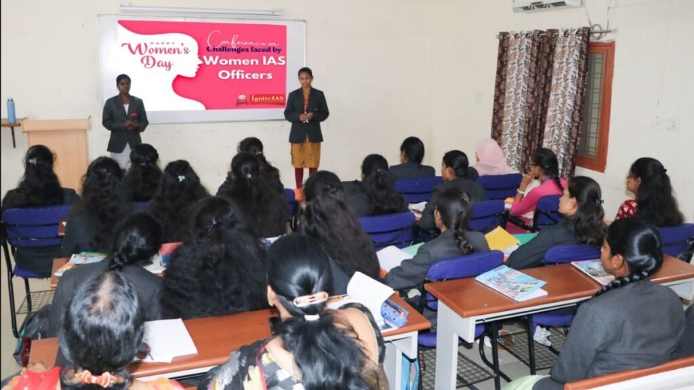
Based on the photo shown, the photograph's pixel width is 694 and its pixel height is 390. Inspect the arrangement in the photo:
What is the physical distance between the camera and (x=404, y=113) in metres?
8.28

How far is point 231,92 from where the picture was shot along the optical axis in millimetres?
7352

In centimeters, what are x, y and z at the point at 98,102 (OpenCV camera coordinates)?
(-280, -104, 685)

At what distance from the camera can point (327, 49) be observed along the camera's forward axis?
764 cm

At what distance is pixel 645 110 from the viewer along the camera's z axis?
5.57 m

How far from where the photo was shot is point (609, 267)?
2.36 m

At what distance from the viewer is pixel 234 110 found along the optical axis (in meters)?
7.41

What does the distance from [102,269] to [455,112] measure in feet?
21.2

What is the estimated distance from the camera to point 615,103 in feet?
19.4

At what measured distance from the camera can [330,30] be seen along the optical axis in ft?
25.0

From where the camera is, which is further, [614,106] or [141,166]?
[614,106]

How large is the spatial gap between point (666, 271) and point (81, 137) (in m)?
5.59

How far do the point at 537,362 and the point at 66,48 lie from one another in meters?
5.75

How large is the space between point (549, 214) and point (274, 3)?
4.42 metres

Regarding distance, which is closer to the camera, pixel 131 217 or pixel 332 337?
pixel 332 337

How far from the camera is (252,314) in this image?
247 cm

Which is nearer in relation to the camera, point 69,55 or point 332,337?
point 332,337

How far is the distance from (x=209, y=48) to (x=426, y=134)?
10.4 ft

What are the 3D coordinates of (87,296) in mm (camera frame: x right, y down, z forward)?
(-597, 233, 1398)

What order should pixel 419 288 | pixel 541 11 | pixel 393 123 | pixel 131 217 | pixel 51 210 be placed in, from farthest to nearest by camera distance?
pixel 393 123, pixel 541 11, pixel 51 210, pixel 419 288, pixel 131 217

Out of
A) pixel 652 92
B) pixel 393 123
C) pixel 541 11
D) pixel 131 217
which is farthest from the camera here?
pixel 393 123

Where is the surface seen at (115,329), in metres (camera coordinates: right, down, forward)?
(-0.53, 0.31, 1.38)

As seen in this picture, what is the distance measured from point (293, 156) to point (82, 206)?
390 cm
